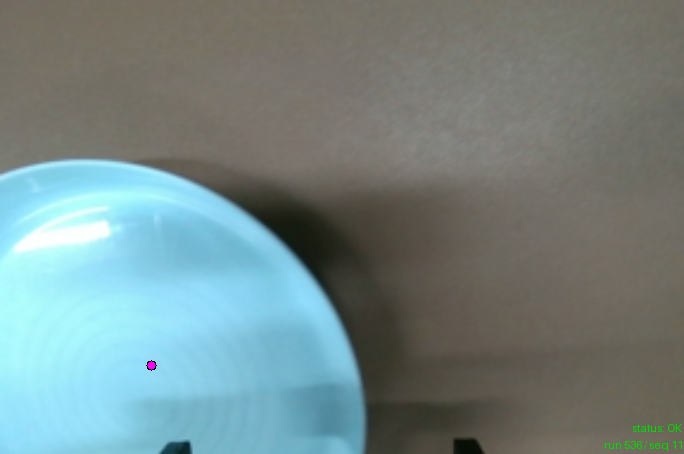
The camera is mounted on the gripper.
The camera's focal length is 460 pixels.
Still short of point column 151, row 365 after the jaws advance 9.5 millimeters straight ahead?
Yes.
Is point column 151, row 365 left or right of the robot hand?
Left.
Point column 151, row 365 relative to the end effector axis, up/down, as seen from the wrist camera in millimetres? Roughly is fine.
Up by 25 millimeters.
